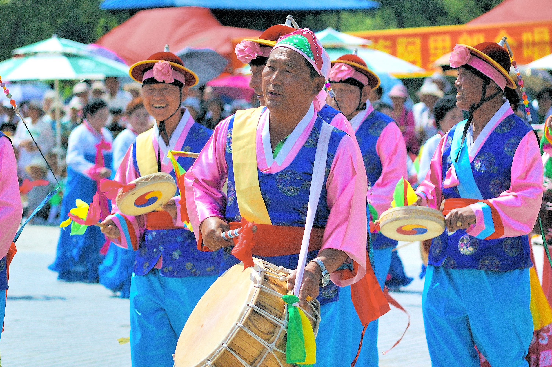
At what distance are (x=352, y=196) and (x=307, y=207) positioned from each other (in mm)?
183

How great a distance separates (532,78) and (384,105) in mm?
4692

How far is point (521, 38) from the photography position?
33.6 meters

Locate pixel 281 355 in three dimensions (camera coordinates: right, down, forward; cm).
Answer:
(2, 58, 501)

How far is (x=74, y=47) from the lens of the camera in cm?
2386

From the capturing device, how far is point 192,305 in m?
8.06

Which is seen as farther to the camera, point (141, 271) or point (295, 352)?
point (141, 271)

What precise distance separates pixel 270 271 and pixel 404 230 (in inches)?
80.1

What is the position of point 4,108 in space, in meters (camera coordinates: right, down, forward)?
(-5.53, -1.53, 30.31)

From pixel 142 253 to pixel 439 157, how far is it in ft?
5.65

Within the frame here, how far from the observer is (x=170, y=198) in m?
7.82

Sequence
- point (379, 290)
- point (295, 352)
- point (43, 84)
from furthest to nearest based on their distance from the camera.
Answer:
point (43, 84)
point (379, 290)
point (295, 352)

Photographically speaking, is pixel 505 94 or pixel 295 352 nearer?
pixel 295 352

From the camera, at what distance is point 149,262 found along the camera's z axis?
812 centimetres

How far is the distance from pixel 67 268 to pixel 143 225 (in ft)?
30.1

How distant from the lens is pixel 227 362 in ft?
16.2

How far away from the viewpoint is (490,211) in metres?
7.08

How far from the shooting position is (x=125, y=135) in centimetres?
1517

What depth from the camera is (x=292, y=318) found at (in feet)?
16.4

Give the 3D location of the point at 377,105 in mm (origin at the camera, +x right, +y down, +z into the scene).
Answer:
(1371, -1053, 20047)

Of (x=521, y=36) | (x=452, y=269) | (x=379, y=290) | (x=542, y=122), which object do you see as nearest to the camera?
(x=379, y=290)

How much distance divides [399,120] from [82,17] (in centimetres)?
3942

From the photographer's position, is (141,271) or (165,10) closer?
(141,271)
